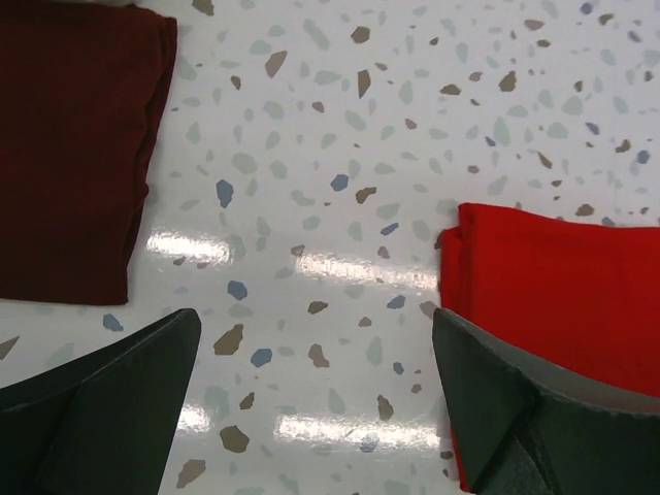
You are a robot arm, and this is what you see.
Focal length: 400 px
depth of point (241, 43)
[mm] Return JSON.

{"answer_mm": 322}

What's the distance from my viewpoint to point (586, 243)? [mm] Return JSON.

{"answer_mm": 319}

is the camera less than 200 millimeters away from point (620, 53)
Return JSON.

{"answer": false}

Camera-to-point (205, 56) range? [mm] Return JSON.

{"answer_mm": 315}

